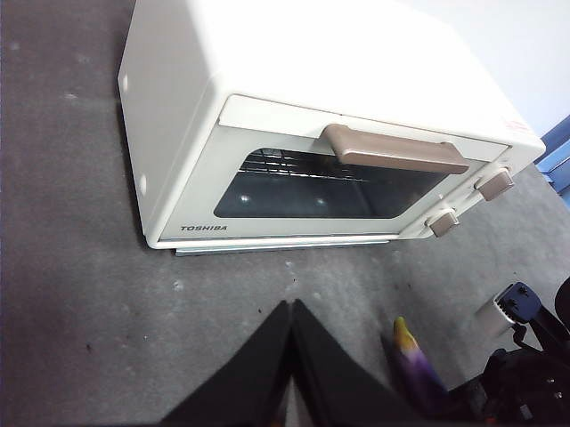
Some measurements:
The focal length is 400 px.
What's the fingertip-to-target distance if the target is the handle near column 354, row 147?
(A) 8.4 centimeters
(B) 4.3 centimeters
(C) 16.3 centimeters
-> (C)
